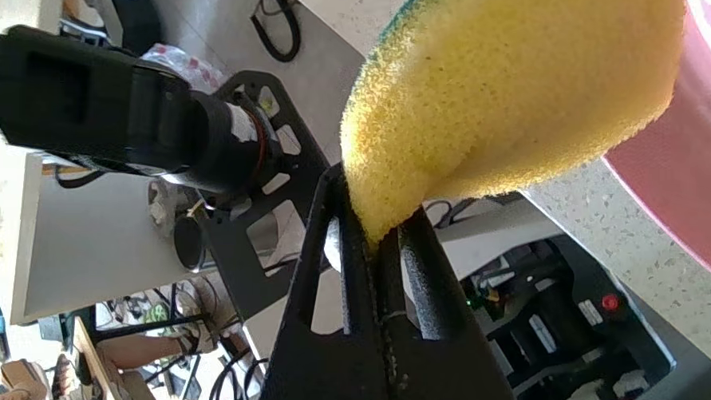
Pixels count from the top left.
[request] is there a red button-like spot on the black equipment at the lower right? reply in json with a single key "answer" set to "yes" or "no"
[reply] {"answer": "yes"}
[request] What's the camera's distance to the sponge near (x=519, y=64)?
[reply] Roughly 4 in.
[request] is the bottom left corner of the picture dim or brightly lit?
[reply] brightly lit, a bit washed out
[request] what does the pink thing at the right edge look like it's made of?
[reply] smooth plastic, by the look of it
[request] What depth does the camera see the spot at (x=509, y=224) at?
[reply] Roughly 39 in.
